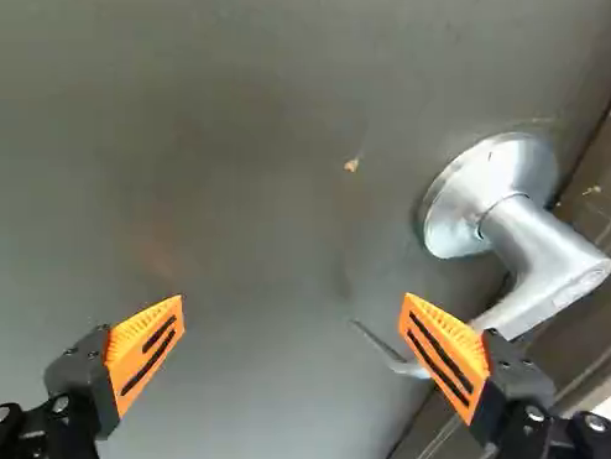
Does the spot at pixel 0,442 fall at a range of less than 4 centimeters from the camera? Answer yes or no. No.
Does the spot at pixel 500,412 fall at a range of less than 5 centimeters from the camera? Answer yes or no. No.
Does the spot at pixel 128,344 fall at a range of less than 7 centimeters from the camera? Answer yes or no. No.
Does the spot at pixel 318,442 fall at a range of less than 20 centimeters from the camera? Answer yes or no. No.
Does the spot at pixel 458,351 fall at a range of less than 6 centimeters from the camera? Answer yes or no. No.
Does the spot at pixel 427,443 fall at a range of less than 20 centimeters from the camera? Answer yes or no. No.
